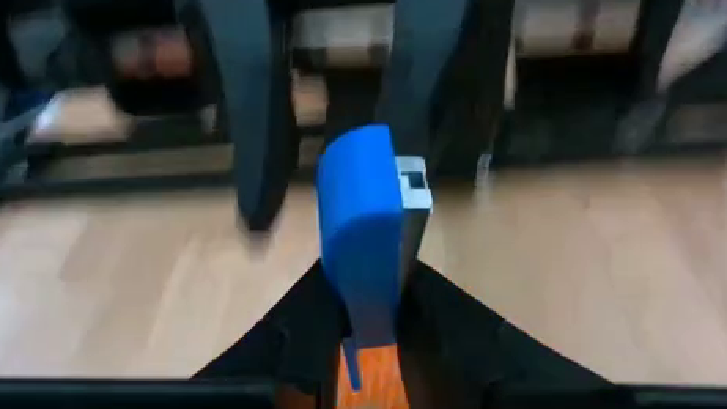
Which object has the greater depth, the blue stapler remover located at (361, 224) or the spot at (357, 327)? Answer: the spot at (357, 327)
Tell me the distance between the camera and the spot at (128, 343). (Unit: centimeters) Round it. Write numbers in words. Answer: thirty-one centimetres
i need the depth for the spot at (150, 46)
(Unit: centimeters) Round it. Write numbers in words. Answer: seventeen centimetres
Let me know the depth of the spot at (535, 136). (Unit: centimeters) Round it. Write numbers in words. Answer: thirty-eight centimetres
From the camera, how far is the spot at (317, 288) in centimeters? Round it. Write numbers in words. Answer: nine centimetres
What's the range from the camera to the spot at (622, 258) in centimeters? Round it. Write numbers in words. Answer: thirty-one centimetres
